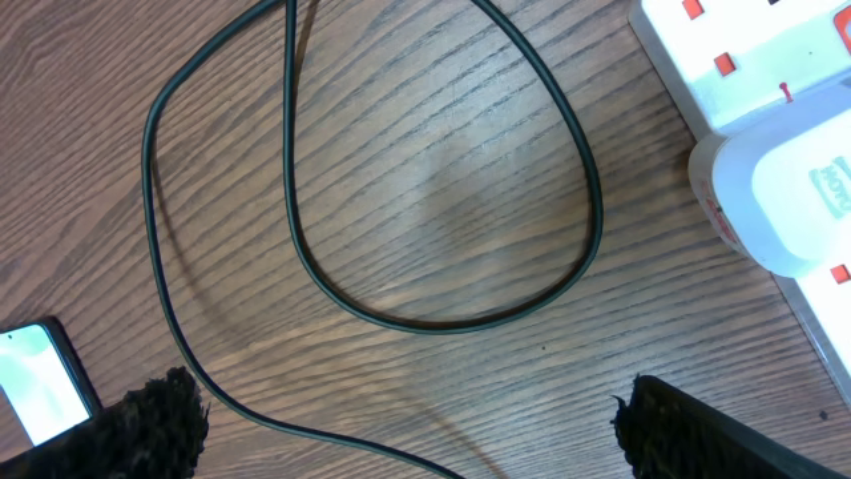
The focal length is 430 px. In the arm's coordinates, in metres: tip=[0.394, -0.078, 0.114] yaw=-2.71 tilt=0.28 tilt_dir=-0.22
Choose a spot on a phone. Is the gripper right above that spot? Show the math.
Phone: pixel (48, 391)
Going straight down, the gripper lands at: (478, 247)
Error right in the picture: about -0.295 m
Error up in the picture: about -0.125 m
Picture right, in the arm's axes = (cos(yaw), sin(yaw)) = (cos(-2.71), sin(-2.71)) = (-0.908, -0.418)
Picture up, in the arm's axes = (-sin(yaw), cos(yaw)) = (0.418, -0.908)
Move = error right * picture right + error up * picture up = -0.295 * (-0.908, -0.418) + (-0.125) * (0.418, -0.908) = (0.216, 0.237) m
Target = tip + move = (0.394, -0.078) + (0.216, 0.237) = (0.610, 0.159) m
Length of the move = sqrt(0.216^2 + 0.237^2) = 0.321 m
Lined up (within 0.02 m)? 0.321 >= 0.02, so no
